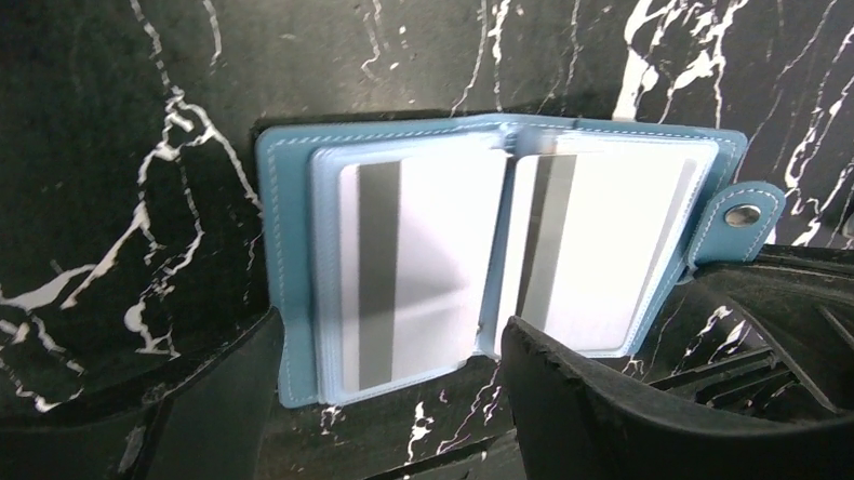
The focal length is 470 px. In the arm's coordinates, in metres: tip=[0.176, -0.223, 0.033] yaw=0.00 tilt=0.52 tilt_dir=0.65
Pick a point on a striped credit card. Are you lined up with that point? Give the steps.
Striped credit card: at (418, 204)
Going straight down, the gripper lands at: (380, 307)
Error right in the image ≈ 0.014 m
Error up in the image ≈ 0.035 m
Image right, in the arm's axes = (cos(yaw), sin(yaw)) = (cos(0.00), sin(0.00)) = (1.000, 0.000)
Image up, in the arm's axes = (-sin(yaw), cos(yaw)) = (0.000, 1.000)
Move = error right × image right + error up × image up = 0.014 × (1.000, 0.000) + 0.035 × (0.000, 1.000) = (0.014, 0.035) m
Goal = tip + move = (0.176, -0.223) + (0.014, 0.035) = (0.190, -0.188) m
Distance to move = √(0.014² + 0.035²) = 0.038 m
Lined up (within 0.02 m)? 0.038 ≥ 0.02, so no
